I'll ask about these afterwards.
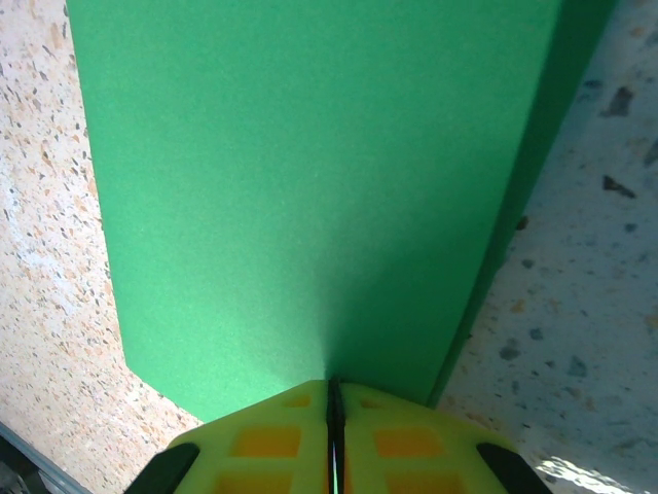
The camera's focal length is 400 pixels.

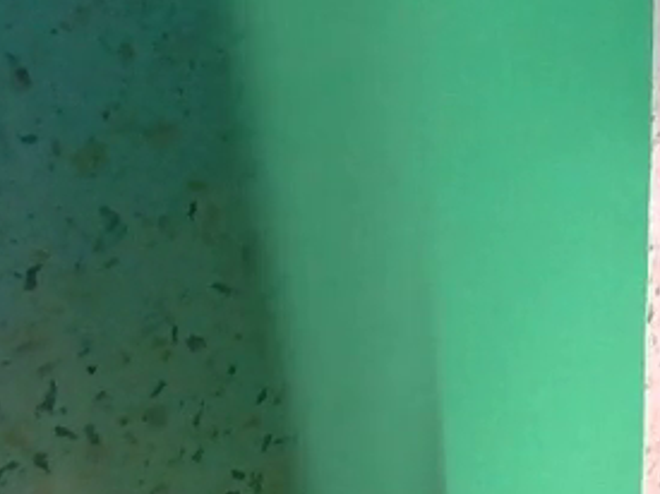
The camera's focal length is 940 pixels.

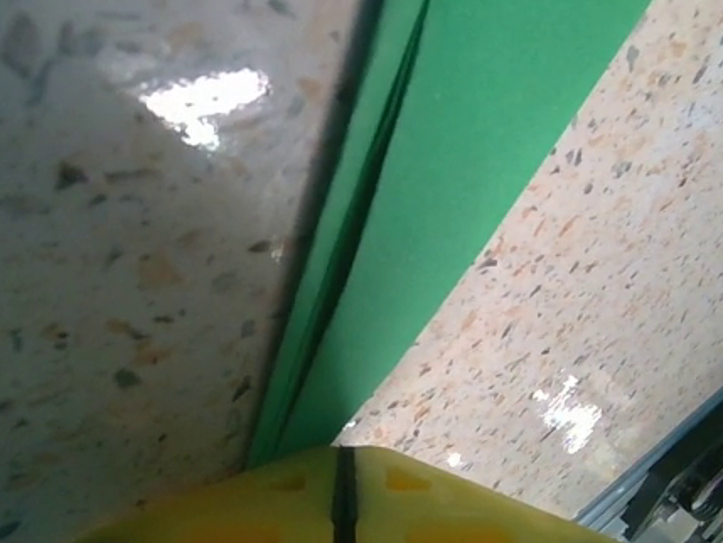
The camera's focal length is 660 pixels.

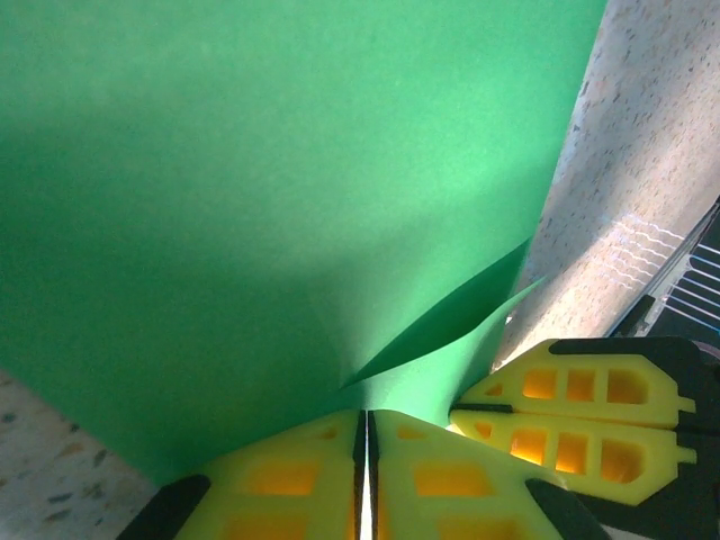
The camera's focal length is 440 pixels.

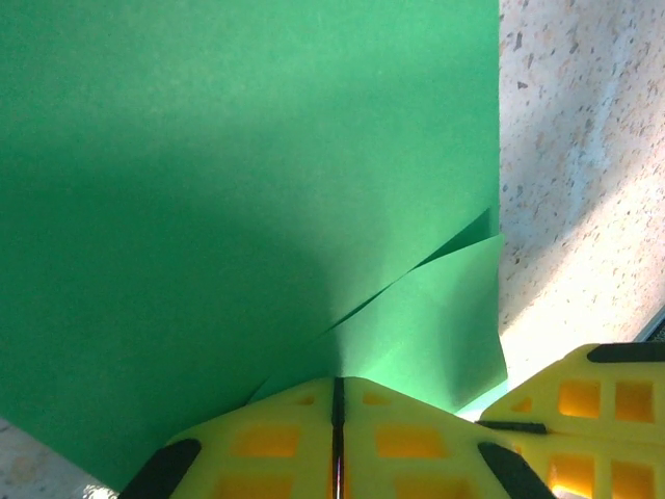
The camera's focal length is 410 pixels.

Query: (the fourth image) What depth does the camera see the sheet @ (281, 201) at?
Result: 2.2in.
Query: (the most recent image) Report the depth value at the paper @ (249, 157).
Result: 2.3in.
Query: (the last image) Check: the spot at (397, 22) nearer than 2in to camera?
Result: No.
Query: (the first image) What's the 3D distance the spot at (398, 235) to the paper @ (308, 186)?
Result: 0.7in.
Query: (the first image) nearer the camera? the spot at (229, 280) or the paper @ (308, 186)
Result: The paper @ (308, 186).
